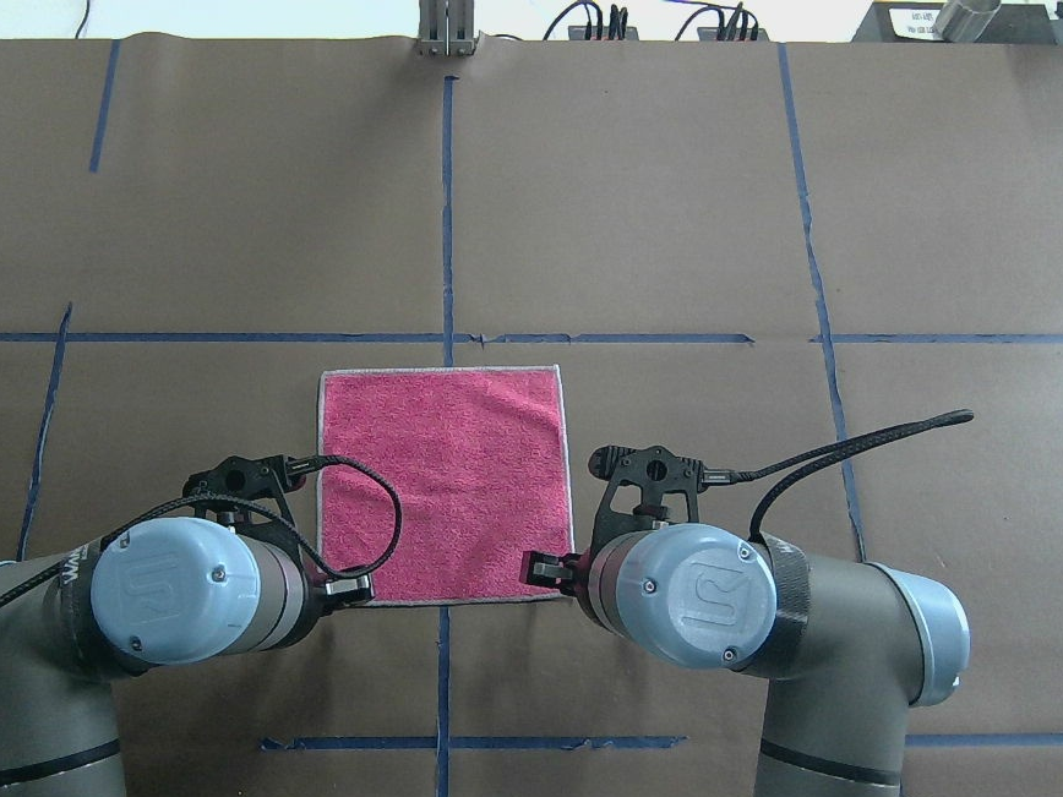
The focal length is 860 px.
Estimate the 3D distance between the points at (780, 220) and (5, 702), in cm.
86.4
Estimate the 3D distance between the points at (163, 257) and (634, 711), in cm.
67.2
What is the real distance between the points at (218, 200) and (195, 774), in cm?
60.0
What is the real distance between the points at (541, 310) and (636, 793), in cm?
47.8
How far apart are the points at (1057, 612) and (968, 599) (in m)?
0.082
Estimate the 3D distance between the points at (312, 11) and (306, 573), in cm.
92.0
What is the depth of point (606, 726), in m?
0.763
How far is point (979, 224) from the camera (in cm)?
94.9
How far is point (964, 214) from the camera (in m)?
0.957
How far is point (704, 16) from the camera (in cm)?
116.9
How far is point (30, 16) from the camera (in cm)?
119.7
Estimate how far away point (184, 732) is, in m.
0.758
